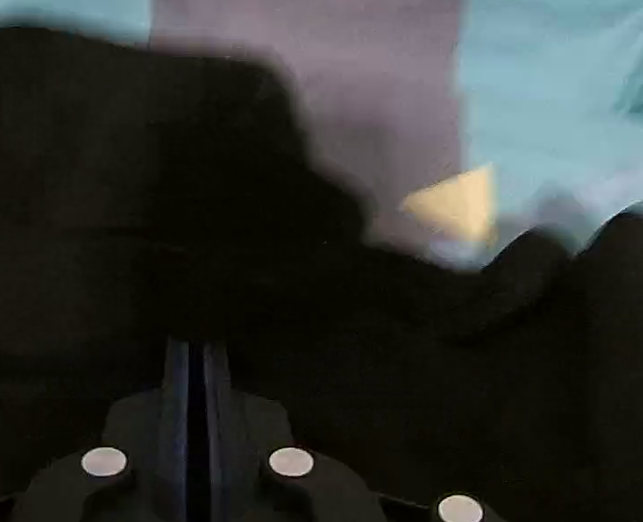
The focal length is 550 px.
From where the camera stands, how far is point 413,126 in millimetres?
250

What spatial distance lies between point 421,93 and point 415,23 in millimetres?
32

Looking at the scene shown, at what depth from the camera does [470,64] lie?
0.24 metres

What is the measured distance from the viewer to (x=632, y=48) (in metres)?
0.22

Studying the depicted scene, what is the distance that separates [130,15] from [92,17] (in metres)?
0.02

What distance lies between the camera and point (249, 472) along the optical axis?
0.08 metres

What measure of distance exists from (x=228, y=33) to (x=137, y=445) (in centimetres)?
20.9

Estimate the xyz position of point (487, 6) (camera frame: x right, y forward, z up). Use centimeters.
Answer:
(8.2, 22.4, 11.2)

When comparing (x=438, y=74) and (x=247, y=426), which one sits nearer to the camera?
(x=247, y=426)

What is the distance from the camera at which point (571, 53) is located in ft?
0.75

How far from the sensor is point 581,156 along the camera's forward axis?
0.25m

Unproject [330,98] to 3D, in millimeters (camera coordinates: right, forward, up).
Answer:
(6, 249, 75)

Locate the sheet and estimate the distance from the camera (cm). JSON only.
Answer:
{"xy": [587, 70], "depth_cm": 22.9}

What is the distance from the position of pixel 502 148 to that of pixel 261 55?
0.403 feet

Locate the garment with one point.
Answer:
(98, 249)

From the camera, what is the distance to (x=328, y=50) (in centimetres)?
23.9

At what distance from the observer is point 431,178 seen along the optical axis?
0.26 meters
